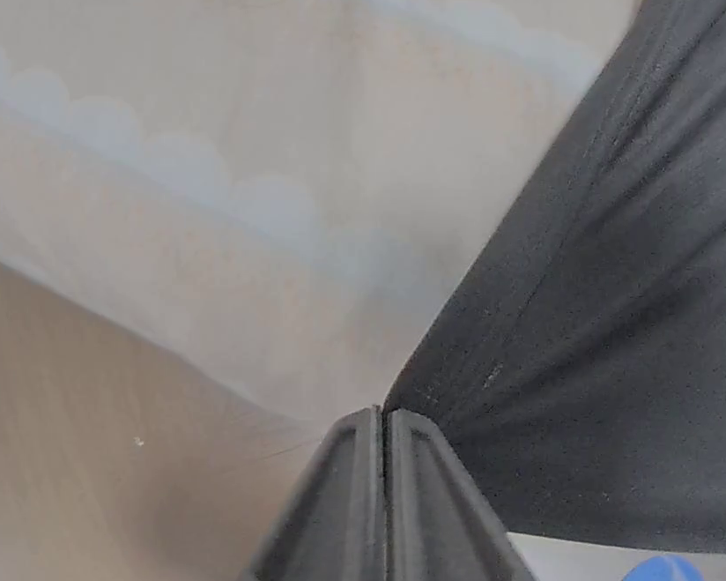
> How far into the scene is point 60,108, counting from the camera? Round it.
12 centimeters
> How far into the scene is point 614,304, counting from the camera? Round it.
11 centimeters
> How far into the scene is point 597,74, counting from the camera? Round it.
11 centimeters
